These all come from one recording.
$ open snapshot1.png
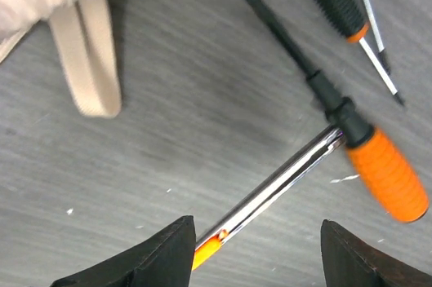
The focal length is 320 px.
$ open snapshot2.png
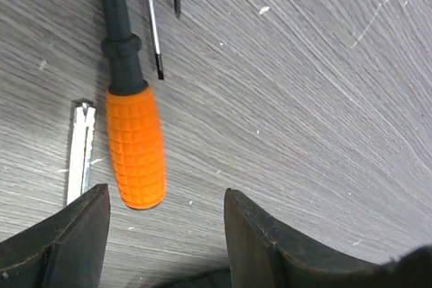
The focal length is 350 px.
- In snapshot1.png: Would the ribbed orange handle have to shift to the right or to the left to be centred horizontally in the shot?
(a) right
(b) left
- (b)
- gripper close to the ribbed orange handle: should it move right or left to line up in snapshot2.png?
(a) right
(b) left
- (b)
